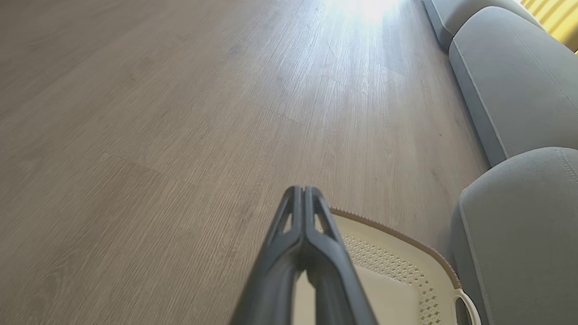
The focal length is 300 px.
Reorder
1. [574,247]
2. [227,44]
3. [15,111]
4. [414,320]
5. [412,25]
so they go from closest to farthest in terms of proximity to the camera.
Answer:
[574,247], [414,320], [15,111], [227,44], [412,25]

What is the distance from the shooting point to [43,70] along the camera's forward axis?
2.094 ft

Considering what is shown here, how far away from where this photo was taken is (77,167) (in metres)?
0.533

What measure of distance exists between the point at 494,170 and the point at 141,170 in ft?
2.334

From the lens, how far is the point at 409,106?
1069mm

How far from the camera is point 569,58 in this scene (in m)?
1.029

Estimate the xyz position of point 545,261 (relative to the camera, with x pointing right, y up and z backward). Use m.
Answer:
(0.398, -0.155, -0.415)

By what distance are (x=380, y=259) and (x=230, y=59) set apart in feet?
2.284

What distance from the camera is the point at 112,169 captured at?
21.63 inches

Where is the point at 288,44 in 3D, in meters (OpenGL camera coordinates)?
(-0.001, 0.430, -1.063)

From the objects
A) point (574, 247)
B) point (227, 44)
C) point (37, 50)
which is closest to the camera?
point (574, 247)

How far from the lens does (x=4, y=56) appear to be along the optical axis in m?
0.630

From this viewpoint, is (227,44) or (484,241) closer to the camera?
(484,241)

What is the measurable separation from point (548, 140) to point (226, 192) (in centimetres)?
87.4

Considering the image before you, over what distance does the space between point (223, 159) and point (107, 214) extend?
0.231 m

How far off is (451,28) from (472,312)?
1.628 m

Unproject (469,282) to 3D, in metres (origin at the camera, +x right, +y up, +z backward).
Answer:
(0.353, -0.236, -0.544)

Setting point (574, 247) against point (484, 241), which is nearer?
point (574, 247)

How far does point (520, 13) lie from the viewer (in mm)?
1400

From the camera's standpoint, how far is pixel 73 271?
431 millimetres

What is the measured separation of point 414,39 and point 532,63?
787 millimetres

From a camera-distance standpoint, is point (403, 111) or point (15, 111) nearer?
point (15, 111)

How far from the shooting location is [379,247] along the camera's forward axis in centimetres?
47.8
